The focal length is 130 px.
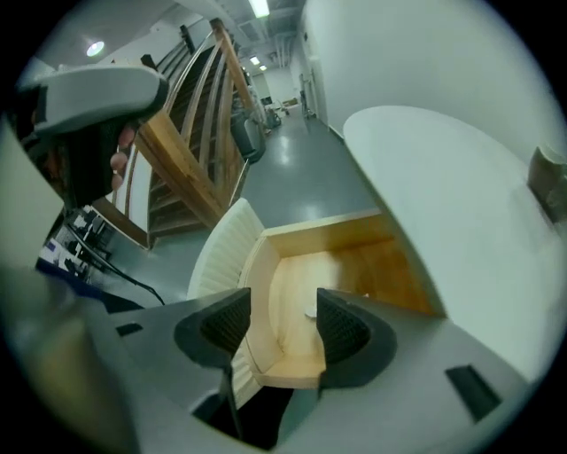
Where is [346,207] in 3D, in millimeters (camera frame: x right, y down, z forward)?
(511, -139, 1000)

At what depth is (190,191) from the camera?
2.071 ft

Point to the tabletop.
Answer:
(444,195)

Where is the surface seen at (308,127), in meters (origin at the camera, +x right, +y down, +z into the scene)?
(0.534, -2.004, 2.351)

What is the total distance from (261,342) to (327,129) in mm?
2846

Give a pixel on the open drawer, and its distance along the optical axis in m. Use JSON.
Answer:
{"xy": [372, 275], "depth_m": 0.227}

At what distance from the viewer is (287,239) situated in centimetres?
24.2

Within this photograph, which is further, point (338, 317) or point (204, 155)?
point (204, 155)

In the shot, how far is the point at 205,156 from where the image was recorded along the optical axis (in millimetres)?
808

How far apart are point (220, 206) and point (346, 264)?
0.827 meters

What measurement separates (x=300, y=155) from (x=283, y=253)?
5.640 feet

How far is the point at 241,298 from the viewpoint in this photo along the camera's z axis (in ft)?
0.256

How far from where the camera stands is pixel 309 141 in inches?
74.59

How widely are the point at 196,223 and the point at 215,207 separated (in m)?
0.470

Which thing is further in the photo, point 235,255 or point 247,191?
point 247,191

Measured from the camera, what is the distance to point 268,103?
3.059 metres

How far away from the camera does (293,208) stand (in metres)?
1.140

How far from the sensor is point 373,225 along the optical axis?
0.213 meters

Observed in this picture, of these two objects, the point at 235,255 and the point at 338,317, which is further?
the point at 235,255
